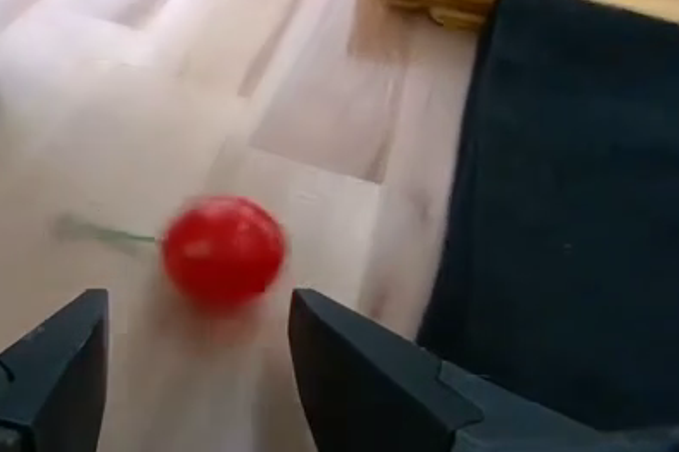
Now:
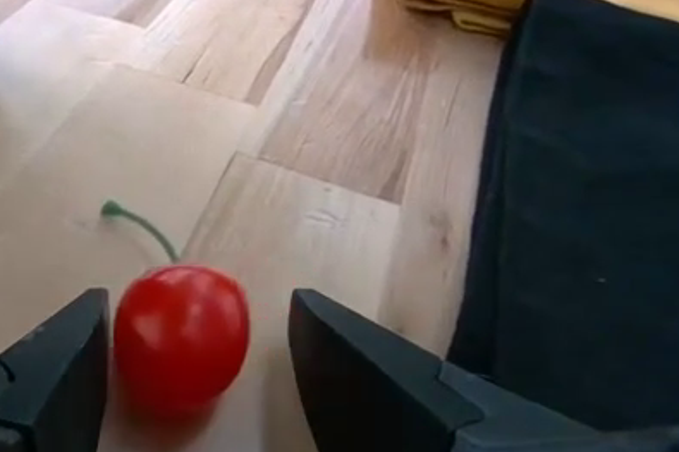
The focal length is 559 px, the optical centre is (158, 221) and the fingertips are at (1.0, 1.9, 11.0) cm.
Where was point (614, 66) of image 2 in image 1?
[581, 55]
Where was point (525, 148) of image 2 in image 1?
[497, 135]
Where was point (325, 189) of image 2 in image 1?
[312, 172]
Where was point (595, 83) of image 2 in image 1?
[564, 71]
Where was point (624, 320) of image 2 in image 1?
[588, 288]
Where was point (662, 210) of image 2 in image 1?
[626, 188]
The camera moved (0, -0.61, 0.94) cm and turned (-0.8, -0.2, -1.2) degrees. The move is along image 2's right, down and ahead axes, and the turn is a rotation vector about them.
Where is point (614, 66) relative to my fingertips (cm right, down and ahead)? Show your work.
Same point in image 1: (581, 55)
Lens distortion: small
Without the rotation = (581, 55) rotated by (0.8, 0.2, 1.2) degrees = (589, 55)
Disparity in x = 589 − 614 = -25 px
Pixels from centre = 589 − 158 = 431 px
Depth = (focal length × move right − pixels from centre × move ahead) / disparity = (559 × 0 − 431 × 0.94) / (-25) = (0 − 405.14) / (-25) = -405.14 / (-25) = 16.2 cm
Right of the camera ≈ 13.4 cm
Down from the camera ≈ -4.6 cm
Offset = (right, down, depth) − fingertips = (13.4, -4.6, 16.2) − (1.0, 1.9, 11.0) = (12.4, -6.5, 5.2) cm
Between the fingers? no
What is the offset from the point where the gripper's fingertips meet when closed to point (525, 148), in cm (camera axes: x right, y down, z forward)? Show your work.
Same point in image 1: (497, 135)
Lens distortion: small
Without the rotation = (497, 135) rotated by (0.8, 0.2, 1.2) degrees = (502, 134)
Disparity in x = 502 − 525 = -23 px
Pixels from centre = 502 − 158 = 344 px
Depth = (focal length × move right − pixels from centre × move ahead) / disparity = (559 × 0 − 344 × 0.94) / (-23) = (0 − 323.36) / (-23) = -323.36 / (-23) = 14.1 cm
Right of the camera = (x − centre x) × depth / focal length = (525 − 158) × 14.1 / 559 = 9.3 cm
Down from the camera = (y − centre y) × depth / focal length = (148 − 221) × 14.1 / 559 = -1.8 cm
Offset = (right, down, depth) − fingertips = (9.3, -1.8, 14.1) − (1.0, 1.9, 11.0) = (8.3, -3.7, 3.1) cm
Between the fingers? no
